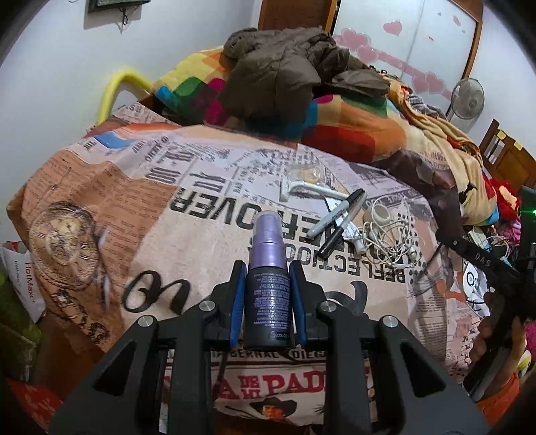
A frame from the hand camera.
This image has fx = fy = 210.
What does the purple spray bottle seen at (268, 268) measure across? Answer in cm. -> Best guess: 2.3 centimetres.
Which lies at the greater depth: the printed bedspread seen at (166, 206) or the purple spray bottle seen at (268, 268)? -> The printed bedspread, by depth.
